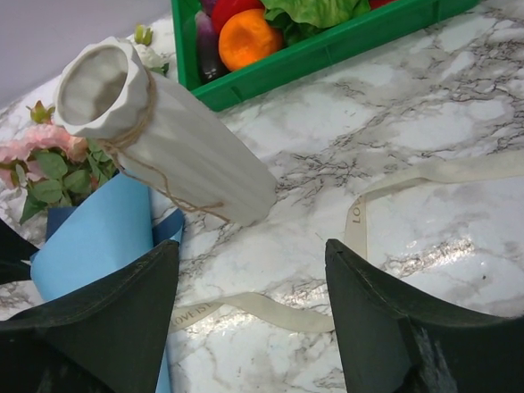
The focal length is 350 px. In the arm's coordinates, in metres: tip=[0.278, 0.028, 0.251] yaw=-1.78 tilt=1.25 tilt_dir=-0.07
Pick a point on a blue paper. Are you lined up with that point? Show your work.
Blue paper: pixel (108, 232)
Spot straight below the gripper: (348, 294)
Offset right in the picture ≈ -0.256 m
Offset up in the picture ≈ 0.074 m
Picture right, in the arm's axes = (cos(yaw), sin(yaw)) = (cos(-1.78), sin(-1.78)) = (-0.208, -0.978)
Picture up, in the arm's axes = (-sin(yaw), cos(yaw)) = (0.978, -0.208)
Move = offset right * picture right + offset up * picture up = -0.256 * (-0.208, -0.978) + 0.074 * (0.978, -0.208) = (0.126, 0.235) m
New position = tip + move = (0.278, 0.028) + (0.126, 0.235) = (0.404, 0.263) m
Length of the move = sqrt(0.126^2 + 0.235^2) = 0.267 m
Lined up (within 0.02 m)? 0.267 >= 0.02, so no
